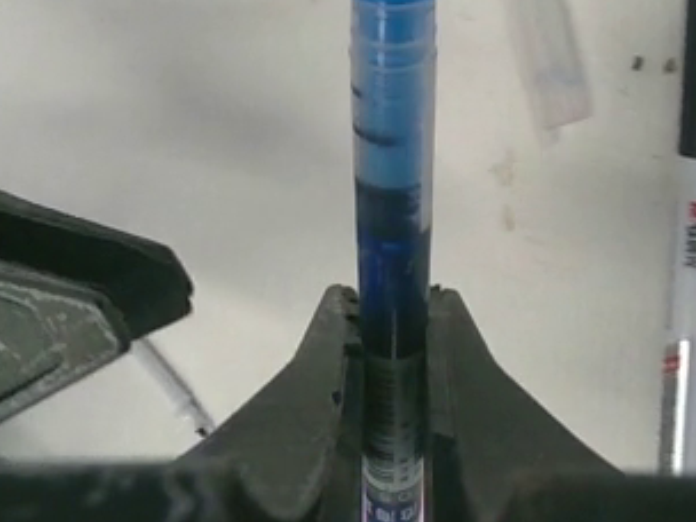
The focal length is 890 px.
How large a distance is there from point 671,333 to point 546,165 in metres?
0.053

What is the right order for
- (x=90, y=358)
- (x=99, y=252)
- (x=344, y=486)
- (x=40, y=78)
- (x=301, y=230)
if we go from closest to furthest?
(x=344, y=486)
(x=90, y=358)
(x=99, y=252)
(x=301, y=230)
(x=40, y=78)

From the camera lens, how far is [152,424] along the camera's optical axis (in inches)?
15.01

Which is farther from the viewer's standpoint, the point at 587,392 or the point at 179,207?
the point at 179,207

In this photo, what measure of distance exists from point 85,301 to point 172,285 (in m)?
0.026

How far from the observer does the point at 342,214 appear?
0.914ft

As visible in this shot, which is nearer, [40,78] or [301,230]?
[301,230]

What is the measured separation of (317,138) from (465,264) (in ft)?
0.216

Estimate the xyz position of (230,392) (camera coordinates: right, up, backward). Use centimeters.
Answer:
(-4.3, -4.9, -33.9)

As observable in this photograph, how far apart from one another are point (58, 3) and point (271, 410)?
320 millimetres

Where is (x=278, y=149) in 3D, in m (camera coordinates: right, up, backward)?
(-0.022, 0.037, -0.293)

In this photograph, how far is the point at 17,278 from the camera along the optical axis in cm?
16.9

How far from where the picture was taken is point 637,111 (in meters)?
0.202

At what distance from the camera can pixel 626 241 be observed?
0.696 feet

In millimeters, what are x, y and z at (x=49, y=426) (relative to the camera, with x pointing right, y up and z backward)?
(-146, -81, -452)

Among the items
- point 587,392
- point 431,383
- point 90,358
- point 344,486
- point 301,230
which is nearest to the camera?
point 344,486

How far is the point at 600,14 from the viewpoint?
0.204 metres

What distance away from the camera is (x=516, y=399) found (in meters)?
0.096

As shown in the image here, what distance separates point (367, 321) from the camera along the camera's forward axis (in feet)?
0.397

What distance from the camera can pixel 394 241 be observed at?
0.110m

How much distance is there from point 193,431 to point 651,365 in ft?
0.664

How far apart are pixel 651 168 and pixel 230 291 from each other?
17.1 centimetres

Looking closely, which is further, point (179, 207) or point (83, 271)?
point (179, 207)
